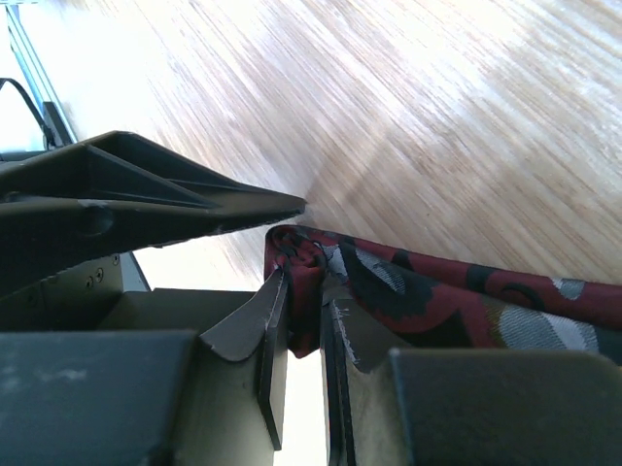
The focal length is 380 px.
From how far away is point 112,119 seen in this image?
32.0 centimetres

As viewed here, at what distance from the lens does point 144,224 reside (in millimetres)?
107

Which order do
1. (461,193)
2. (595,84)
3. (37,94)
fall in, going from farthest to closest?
(37,94) → (461,193) → (595,84)

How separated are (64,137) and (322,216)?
1.349 ft

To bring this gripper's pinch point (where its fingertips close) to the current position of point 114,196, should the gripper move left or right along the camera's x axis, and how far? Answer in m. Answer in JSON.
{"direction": "left", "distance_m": 0.064}

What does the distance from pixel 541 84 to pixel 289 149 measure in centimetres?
9.5

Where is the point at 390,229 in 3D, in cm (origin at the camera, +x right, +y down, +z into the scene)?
(2.6, -0.1, 13.0)

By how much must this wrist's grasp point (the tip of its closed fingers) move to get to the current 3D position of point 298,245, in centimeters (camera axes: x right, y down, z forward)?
(-0.3, -1.3, 0.2)

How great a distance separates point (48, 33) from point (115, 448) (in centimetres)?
52.9

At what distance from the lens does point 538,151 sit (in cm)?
9.1

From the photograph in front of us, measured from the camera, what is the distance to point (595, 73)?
0.080m

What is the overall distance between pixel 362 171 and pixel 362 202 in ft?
0.036

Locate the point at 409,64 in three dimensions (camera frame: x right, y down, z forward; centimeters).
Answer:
(2.9, -4.9, 11.1)

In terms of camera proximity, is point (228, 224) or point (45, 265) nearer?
point (45, 265)

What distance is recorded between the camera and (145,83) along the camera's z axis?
0.828 ft

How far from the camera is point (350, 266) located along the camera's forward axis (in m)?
0.136

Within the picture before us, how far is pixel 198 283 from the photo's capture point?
0.261 metres

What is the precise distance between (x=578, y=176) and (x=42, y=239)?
0.128 metres

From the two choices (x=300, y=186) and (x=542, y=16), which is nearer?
(x=542, y=16)

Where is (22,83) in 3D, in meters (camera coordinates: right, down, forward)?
(-0.430, -0.221, 0.559)

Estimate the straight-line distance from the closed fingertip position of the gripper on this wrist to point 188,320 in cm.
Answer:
5.0

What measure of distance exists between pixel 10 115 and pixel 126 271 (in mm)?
498

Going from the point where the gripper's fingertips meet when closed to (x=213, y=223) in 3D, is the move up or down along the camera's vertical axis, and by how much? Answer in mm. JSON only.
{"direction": "up", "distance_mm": 21}

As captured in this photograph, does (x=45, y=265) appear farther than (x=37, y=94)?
No

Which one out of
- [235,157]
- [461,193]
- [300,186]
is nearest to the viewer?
[461,193]

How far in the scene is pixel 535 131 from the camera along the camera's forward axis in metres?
0.091

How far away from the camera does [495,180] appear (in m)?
0.101
